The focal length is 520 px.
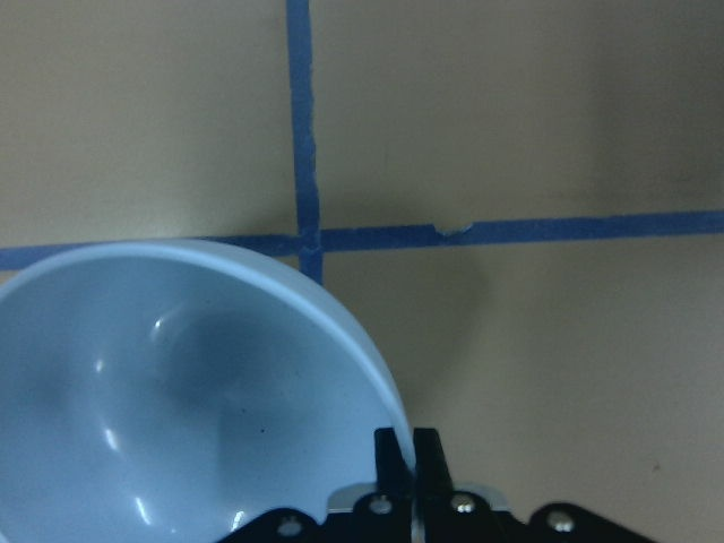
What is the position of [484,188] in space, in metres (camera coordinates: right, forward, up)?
(0.051, 0.222, 0.036)

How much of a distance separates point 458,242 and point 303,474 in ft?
0.366

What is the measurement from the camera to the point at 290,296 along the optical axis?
15.2 cm

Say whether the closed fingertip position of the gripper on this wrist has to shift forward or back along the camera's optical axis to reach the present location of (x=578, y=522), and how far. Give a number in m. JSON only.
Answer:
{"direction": "back", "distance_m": 0.056}

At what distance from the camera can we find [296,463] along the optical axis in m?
0.191

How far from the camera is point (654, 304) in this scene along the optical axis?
0.226 m

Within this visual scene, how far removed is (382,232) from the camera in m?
0.224

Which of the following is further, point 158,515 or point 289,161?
point 289,161

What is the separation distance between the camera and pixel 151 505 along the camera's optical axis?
0.179m

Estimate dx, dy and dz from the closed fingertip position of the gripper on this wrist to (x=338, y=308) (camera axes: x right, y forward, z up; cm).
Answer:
(-2.1, 1.7, 4.6)

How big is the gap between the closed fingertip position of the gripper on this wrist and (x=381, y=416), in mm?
18

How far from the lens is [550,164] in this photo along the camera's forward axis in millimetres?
221

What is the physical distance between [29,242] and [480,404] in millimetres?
209

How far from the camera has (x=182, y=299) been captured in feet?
0.609

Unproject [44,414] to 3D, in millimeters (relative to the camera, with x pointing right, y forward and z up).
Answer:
(-100, 164, -44)

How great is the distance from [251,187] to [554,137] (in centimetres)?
12.9

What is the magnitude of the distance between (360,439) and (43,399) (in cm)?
10.2

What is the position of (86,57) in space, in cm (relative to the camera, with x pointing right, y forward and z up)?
(-11.7, 21.9, 9.1)

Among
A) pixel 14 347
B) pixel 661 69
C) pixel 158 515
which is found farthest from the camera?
pixel 661 69

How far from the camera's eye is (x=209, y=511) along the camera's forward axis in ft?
0.606

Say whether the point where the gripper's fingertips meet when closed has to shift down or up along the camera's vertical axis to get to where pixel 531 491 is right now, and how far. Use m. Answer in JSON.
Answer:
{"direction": "down", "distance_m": 0.040}

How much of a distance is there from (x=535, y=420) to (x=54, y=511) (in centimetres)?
18.5

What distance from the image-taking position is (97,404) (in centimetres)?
17.7

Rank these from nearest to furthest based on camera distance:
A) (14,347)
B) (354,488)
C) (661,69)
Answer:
(354,488), (14,347), (661,69)

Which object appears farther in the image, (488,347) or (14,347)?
(488,347)

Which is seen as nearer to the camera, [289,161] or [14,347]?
[14,347]

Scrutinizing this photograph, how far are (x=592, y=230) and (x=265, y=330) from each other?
0.467 feet
